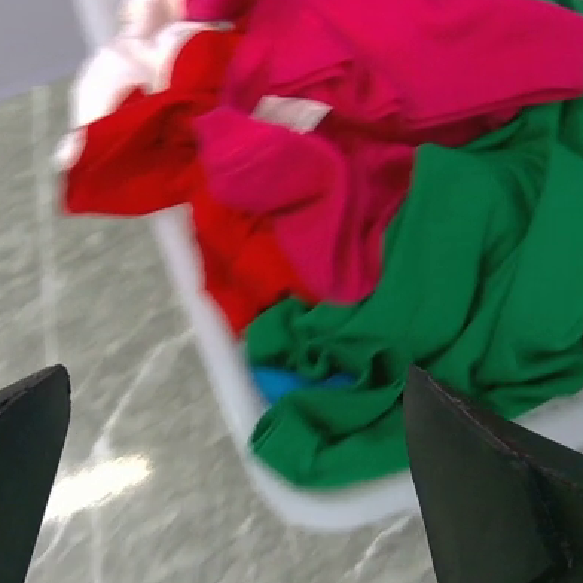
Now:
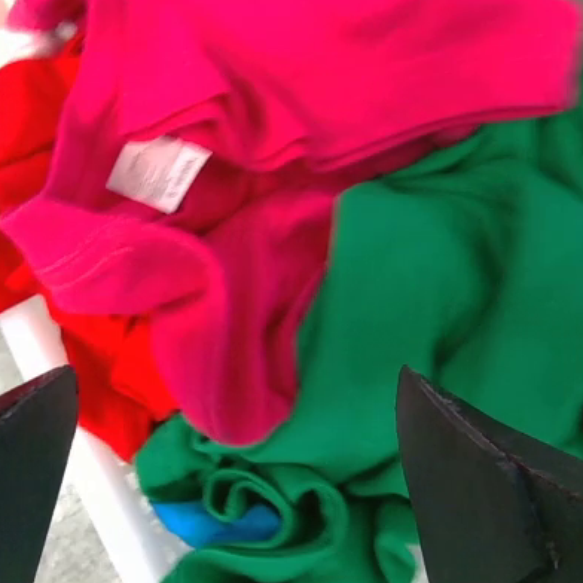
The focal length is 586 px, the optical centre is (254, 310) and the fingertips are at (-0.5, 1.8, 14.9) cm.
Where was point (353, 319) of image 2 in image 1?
[421, 233]
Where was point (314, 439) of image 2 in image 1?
[387, 320]
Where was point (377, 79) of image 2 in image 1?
[451, 68]
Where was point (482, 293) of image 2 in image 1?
[517, 226]
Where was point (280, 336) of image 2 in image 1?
[371, 236]
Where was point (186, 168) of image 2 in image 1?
[310, 116]
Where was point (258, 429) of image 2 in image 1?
[352, 293]
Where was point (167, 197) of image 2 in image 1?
[297, 129]
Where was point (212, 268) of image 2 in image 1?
[338, 166]
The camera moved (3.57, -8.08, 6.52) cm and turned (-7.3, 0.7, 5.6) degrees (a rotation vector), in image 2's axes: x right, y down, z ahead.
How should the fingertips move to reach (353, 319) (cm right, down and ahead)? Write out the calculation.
Same point in image 1: (421, 233)
Lens distortion: small
With the camera's turn undone = (421, 233) rotated by (7.3, -0.7, -5.6) degrees = (406, 140)
Parallax in y = 140 - 319 = -179 px
Pixels from centre = 140 - 310 = -170 px
Depth = (focal length × move down - pixels from centre × move ahead) / parallax = (586 × (-8.08) - (-170) × 6.52) / (-179) = (-4734.88 - (-1108.4)) / (-179) = -3626.48 / (-179) = 20.3 cm
Right of the camera = (x - centre x) × depth / focal length = (353 - 254) × 20.3 / 586 = 3.4 cm
Down from the camera = (y - centre y) × depth / focal length = (319 - 310) × 20.3 / 586 = 0.3 cm
Offset = (right, down, depth) - fingertips = (3.4, 0.3, 20.3) - (-0.5, 1.8, 14.9) = (3.9, -1.5, 5.4) cm
If I closed now, would that point be between the fingertips? no
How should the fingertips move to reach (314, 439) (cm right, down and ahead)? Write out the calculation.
Same point in image 1: (387, 320)
Lens distortion: small
With the camera's turn undone = (387, 320) rotated by (7.3, -0.7, -5.6) degrees = (377, 232)
Parallax in y = 232 - 439 = -207 px
Pixels from centre = 232 - 310 = -78 px
Depth = (focal length × move down - pixels from centre × move ahead) / parallax = (586 × (-8.08) - (-78) × 6.52) / (-207) = (-4734.88 - (-508.56)) / (-207) = -4226.32 / (-207) = 20.4 cm
Right of the camera = (x - centre x) × depth / focal length = (314 - 254) × 20.4 / 586 = 2.1 cm
Down from the camera = (y - centre y) × depth / focal length = (439 - 310) × 20.4 / 586 = 4.5 cm
Offset = (right, down, depth) - fingertips = (2.1, 4.5, 20.4) - (-0.5, 1.8, 14.9) = (2.6, 2.7, 5.5) cm
If I closed now, would that point be between the fingertips? no
